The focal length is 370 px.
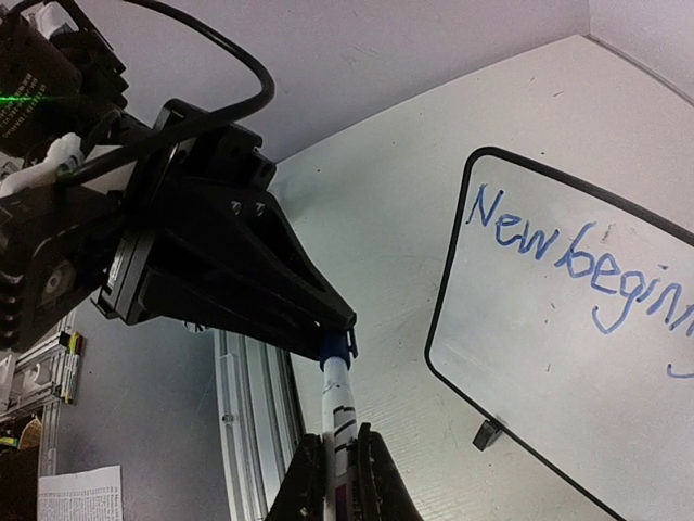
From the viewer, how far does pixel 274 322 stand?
14.2 centimetres

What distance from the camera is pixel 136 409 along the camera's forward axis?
46.4 cm

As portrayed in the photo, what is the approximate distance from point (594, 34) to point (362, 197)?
64.2 centimetres

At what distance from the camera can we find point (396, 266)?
0.441 metres

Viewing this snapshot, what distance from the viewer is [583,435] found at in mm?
210

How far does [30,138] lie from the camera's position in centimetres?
12.3

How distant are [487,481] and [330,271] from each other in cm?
30.8

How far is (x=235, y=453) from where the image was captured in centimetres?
37.3

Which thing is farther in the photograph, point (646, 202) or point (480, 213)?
point (646, 202)

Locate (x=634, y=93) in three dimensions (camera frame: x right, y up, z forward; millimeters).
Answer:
(474, 268, 427)

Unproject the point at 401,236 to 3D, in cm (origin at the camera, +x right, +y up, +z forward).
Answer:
(7.8, 3.1, 46.2)

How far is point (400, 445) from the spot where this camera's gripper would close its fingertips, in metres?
0.269

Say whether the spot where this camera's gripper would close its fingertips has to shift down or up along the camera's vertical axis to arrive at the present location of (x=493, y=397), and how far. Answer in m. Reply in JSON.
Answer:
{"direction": "down", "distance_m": 0.062}

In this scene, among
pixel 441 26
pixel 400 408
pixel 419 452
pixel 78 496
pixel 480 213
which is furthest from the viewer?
pixel 441 26

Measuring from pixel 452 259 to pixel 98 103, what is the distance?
10.27 inches

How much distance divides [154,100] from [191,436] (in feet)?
1.691

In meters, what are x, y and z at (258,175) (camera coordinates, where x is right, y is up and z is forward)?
(-0.039, 0.042, 0.176)

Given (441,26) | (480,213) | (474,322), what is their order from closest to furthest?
(480,213), (474,322), (441,26)

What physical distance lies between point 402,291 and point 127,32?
552 mm

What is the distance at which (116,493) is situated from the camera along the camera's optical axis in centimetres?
39.4

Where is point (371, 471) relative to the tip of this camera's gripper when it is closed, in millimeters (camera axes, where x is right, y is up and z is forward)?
(5, 6, -22)

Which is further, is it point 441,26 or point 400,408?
point 441,26

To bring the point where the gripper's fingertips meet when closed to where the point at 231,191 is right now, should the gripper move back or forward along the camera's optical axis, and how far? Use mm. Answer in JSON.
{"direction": "forward", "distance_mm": 57}

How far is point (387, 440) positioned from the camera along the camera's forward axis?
1.092 feet

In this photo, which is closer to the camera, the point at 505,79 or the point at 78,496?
the point at 78,496

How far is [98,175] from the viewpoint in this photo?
0.093 m

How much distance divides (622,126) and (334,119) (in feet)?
1.598
